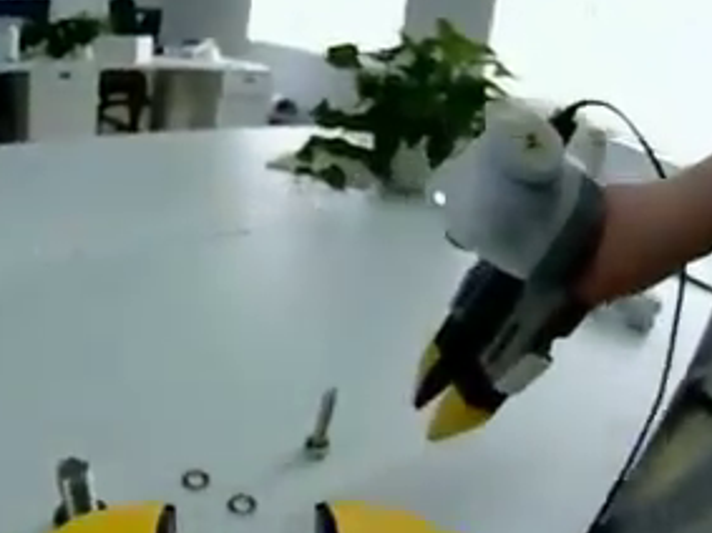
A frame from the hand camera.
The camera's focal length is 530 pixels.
What distance is there between the surface at (134, 81) and the surface at (625, 333)? It comes to 353 cm.
The surface at (18, 49) is less than 400 cm from camera, true? yes
Need depth of the surface at (640, 378) from the camera. That's 60 cm.
How far back is the surface at (134, 81) relative to the surface at (549, 320), as seen by the camera? Something like 306 cm.
Let me check the distance from the surface at (38, 26) to the surface at (549, 320). Best guess: 353 cm.
